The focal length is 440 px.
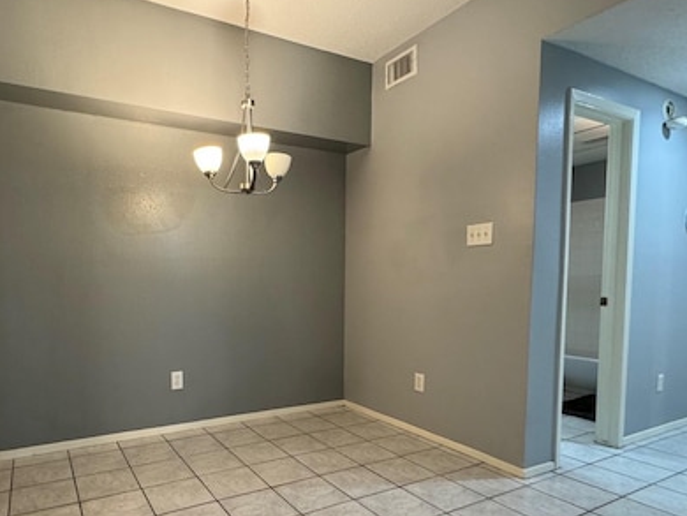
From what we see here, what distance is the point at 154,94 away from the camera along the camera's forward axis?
278cm

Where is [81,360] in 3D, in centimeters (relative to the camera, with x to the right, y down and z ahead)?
(-180, 70, 265)

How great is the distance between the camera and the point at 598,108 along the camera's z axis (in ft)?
10.3

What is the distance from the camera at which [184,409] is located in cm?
307

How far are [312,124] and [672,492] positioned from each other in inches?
126

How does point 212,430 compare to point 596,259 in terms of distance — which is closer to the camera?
point 212,430

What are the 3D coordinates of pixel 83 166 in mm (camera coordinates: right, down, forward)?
(-1754, -608, 2751)

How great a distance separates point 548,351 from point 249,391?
83.2 inches

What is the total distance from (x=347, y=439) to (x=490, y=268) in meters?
1.53

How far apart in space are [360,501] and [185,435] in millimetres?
1457

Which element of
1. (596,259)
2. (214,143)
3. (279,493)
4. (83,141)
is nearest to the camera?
(279,493)

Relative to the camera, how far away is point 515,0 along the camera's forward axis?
290 cm

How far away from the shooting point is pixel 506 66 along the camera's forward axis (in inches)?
115

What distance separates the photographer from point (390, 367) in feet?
11.6

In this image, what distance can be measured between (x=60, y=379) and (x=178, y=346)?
32.9 inches

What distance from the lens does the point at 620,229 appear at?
3371mm

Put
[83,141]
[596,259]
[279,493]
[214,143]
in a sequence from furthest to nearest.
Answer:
1. [596,259]
2. [214,143]
3. [83,141]
4. [279,493]

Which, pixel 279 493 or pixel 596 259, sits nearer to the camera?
pixel 279 493

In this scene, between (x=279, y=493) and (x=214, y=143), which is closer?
(x=279, y=493)

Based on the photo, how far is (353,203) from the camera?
4.00 metres

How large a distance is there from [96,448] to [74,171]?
1.89 meters

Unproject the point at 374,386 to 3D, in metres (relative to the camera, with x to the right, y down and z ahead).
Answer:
(0.22, 1.10, 3.67)

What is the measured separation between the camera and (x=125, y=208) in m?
2.90
